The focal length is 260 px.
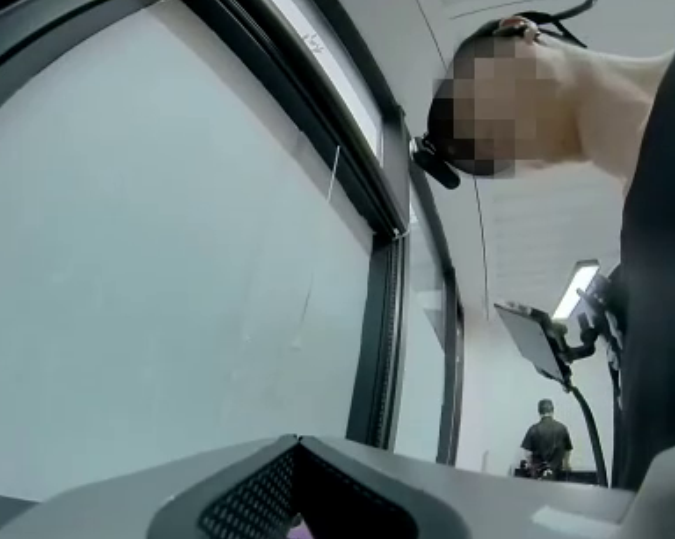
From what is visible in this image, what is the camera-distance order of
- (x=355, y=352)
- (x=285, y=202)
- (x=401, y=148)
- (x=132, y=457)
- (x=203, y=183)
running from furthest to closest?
(x=401, y=148)
(x=355, y=352)
(x=285, y=202)
(x=203, y=183)
(x=132, y=457)

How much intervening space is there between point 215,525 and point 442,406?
1.833 m

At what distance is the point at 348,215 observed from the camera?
2.197 ft

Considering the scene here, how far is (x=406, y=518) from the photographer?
0.161ft

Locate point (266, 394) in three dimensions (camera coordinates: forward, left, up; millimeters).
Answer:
(355, 104, -185)

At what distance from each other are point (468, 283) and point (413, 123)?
1.392 m

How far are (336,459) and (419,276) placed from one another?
1269 millimetres

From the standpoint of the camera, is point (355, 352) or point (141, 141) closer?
point (141, 141)

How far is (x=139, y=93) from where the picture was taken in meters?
0.250

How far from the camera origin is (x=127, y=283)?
0.218 metres

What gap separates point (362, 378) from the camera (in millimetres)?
599

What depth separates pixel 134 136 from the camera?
243 mm

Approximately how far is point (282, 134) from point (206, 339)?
0.401 metres

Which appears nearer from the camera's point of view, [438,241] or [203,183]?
[203,183]

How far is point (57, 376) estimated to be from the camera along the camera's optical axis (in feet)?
0.461

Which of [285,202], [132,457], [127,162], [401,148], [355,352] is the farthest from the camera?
[401,148]

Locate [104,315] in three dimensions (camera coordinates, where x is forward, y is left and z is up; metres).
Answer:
(0.192, 0.219, -0.036)

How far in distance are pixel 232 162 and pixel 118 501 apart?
412 millimetres

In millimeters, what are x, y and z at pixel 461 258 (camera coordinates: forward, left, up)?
(1894, -899, 92)

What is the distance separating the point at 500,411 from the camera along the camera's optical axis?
1739 mm

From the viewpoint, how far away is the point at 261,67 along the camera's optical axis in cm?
42.2

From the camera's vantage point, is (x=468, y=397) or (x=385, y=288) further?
(x=468, y=397)

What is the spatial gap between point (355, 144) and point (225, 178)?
12.51 inches
